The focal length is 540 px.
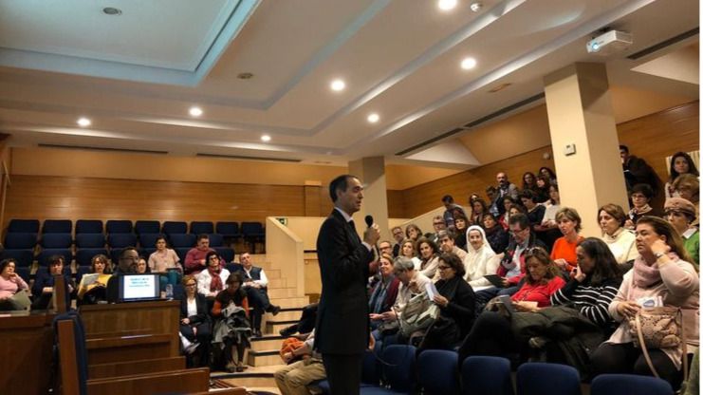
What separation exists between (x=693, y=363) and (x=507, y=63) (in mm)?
4688

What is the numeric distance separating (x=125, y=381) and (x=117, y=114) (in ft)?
16.2

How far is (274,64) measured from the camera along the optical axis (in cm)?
556

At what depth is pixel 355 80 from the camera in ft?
19.4

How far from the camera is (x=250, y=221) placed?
34.5ft

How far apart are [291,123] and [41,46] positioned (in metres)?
3.14

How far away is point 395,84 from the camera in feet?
19.3

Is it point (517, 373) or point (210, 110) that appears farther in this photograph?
point (210, 110)

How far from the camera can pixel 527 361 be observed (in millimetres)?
3033

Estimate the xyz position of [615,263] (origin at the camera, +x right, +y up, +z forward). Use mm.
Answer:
(1444, -361, 2936)

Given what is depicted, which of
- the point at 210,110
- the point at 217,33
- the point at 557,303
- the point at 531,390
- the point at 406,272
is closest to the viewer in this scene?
the point at 531,390

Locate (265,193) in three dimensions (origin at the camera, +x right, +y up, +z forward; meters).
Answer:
(-1.77, 0.09, 11.02)

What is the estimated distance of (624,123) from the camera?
7.80 meters

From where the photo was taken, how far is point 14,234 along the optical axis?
753 centimetres

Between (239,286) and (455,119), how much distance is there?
350 centimetres

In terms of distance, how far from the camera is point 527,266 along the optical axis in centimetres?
344

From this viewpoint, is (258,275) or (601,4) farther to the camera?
(258,275)

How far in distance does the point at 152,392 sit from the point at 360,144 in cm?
613

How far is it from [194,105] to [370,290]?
10.1ft

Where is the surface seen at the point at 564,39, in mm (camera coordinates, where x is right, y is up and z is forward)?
(1922, 1422, 4828)

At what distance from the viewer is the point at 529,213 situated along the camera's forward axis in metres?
5.88

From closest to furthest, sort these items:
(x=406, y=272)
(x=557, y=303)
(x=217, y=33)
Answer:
(x=557, y=303)
(x=406, y=272)
(x=217, y=33)
